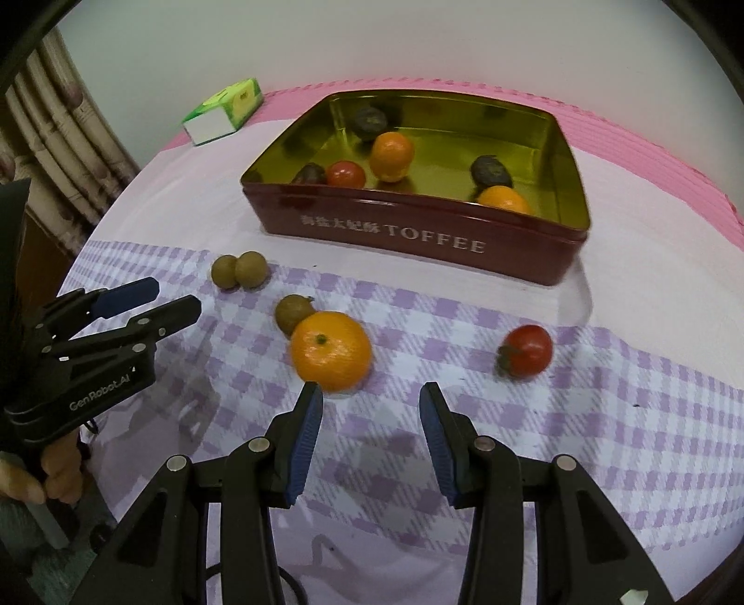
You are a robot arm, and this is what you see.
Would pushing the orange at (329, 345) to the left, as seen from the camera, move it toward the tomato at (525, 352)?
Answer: no
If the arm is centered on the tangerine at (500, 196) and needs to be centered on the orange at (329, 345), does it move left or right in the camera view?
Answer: left
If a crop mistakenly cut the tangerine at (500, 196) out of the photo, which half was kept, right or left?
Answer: left
